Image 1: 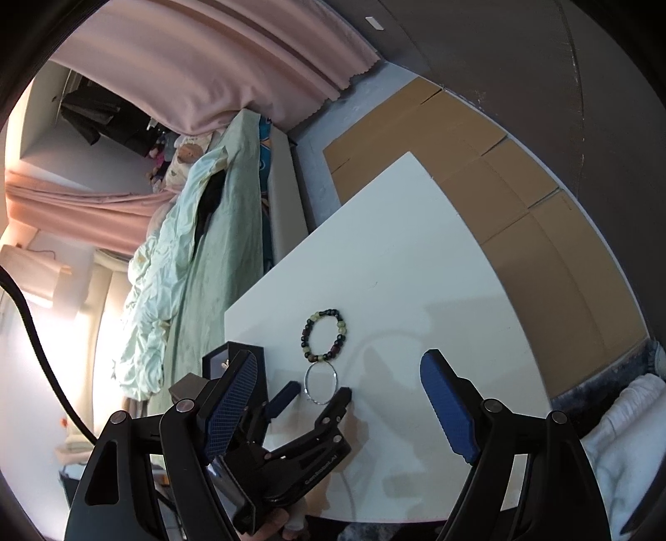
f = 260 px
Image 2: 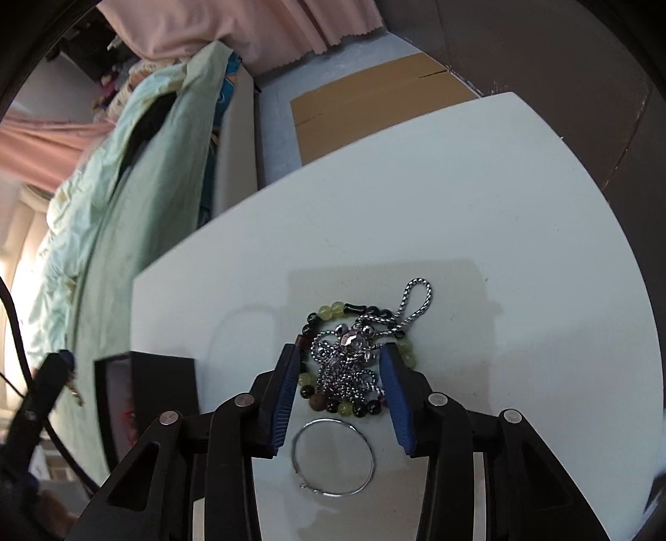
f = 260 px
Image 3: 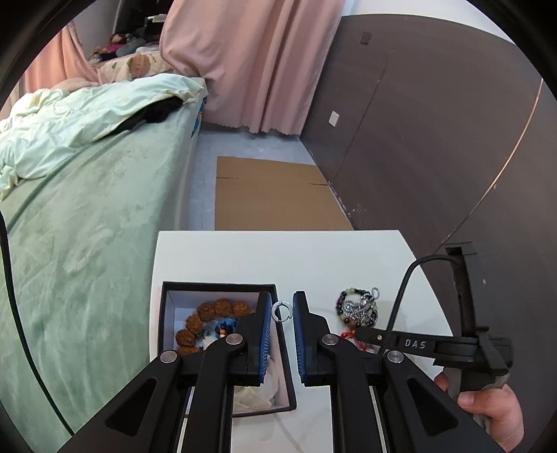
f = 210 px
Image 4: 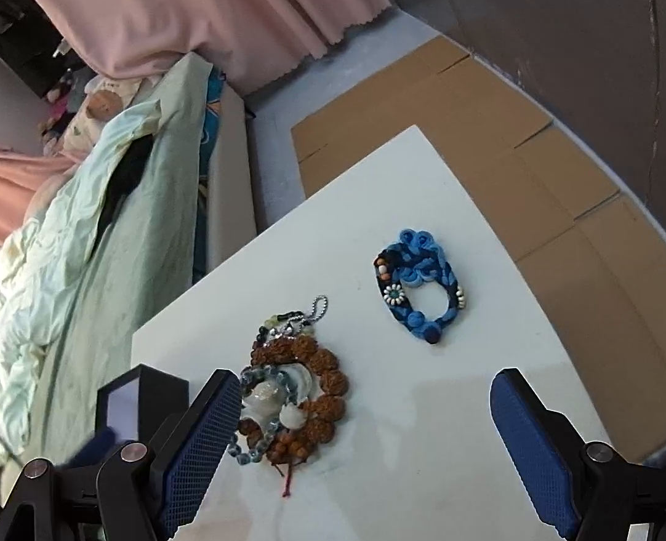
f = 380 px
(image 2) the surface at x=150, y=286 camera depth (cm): 23.3
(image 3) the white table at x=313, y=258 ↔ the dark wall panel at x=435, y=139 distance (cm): 70.1
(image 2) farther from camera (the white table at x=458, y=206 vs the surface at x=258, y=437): white table at x=458, y=206
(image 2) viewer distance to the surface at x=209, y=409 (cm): 15.6
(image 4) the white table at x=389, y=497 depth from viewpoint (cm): 19.6
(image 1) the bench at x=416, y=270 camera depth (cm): 22.7
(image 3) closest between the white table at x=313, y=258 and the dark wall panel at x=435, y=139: white table
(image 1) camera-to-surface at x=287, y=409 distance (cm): 29.6
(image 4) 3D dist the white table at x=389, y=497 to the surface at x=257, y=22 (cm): 165.4
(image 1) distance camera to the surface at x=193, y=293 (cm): 68.3
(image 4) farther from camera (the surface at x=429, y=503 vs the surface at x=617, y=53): surface at x=617, y=53
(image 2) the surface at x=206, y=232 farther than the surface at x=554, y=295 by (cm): 11.9
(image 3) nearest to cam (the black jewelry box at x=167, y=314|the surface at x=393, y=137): black jewelry box at x=167, y=314
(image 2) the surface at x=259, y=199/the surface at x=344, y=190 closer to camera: surface at x=344, y=190
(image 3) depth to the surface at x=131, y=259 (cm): 23.1
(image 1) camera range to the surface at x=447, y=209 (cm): 21.5
